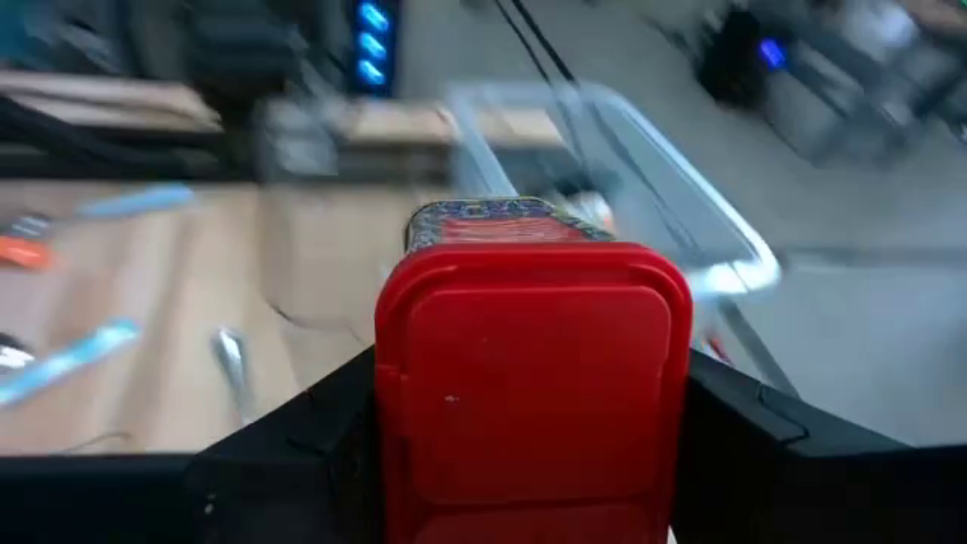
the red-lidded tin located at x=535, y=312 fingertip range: 0.042 metres
